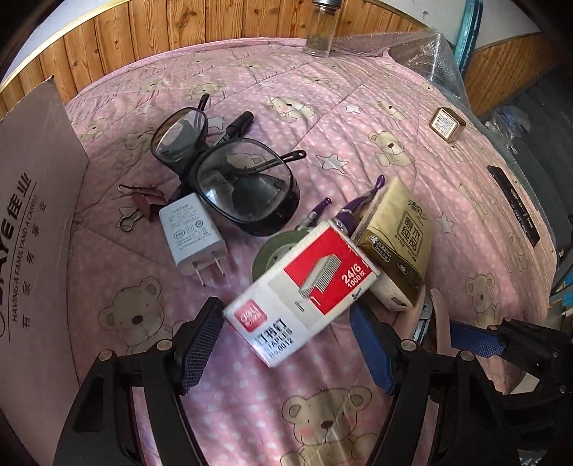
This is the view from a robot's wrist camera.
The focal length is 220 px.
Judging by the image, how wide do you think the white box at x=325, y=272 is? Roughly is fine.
0.04 m
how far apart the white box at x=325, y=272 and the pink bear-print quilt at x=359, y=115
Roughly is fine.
0.24 m
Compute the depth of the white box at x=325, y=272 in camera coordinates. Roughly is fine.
0.10 m
